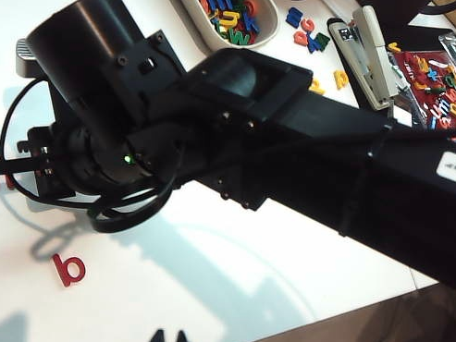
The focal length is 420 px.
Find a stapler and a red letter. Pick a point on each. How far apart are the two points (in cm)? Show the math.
Stapler: at (360, 42), depth ~ 68.5 cm
Red letter: at (67, 278), depth ~ 38.8 cm
Offset in the image plane ~ 48.8 cm
Depth offset = 68.5 - 38.8 = 29.7 cm
Total distance = sqrt(offset in the image plane**2 + depth offset**2) = sqrt(48.8**2 + 29.7**2) = 57.1 cm
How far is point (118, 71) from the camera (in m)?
0.223
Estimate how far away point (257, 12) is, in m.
0.583
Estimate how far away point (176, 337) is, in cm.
41.3
